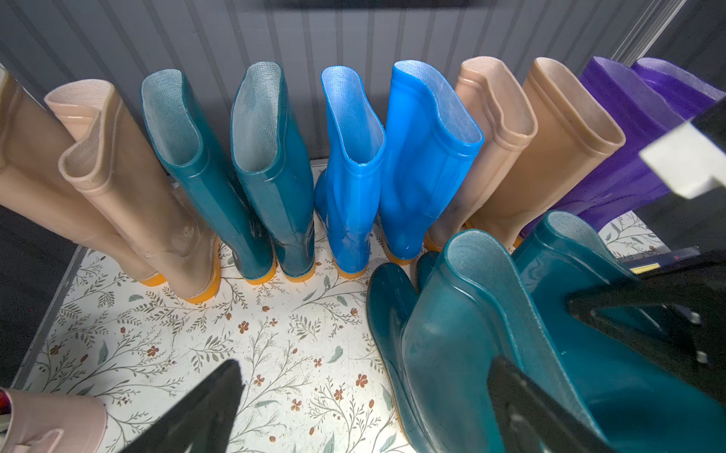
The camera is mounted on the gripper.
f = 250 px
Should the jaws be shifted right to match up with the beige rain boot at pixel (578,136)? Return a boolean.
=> True
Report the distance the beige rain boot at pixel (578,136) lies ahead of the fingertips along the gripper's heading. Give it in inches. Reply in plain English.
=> Roughly 8.7 inches.
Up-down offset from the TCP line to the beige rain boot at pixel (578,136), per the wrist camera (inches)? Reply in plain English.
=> Should be 1.8 inches up.
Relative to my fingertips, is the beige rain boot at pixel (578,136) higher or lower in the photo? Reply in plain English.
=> In the photo, the beige rain boot at pixel (578,136) appears higher than the fingertips.
